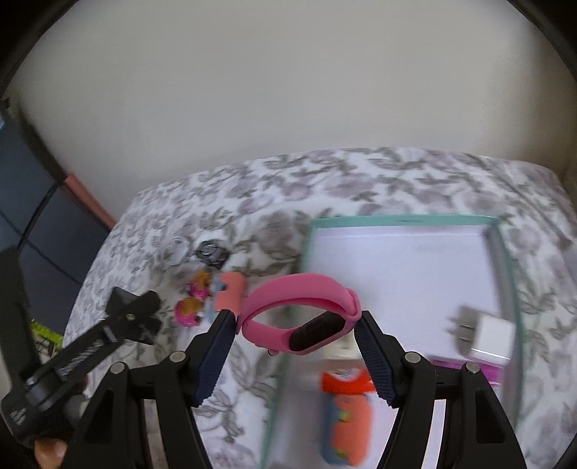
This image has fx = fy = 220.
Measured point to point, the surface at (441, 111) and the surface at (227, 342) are 43.3 centimetres apart.
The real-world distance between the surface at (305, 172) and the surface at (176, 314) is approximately 30.2 centimetres.
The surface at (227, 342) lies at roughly 9.4 centimetres from the camera.
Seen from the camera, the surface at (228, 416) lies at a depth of 18.8 centimetres.
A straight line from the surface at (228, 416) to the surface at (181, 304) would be 14.9 centimetres long.
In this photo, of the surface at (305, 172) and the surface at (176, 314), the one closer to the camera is the surface at (176, 314).
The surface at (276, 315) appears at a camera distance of 24.1 centimetres.
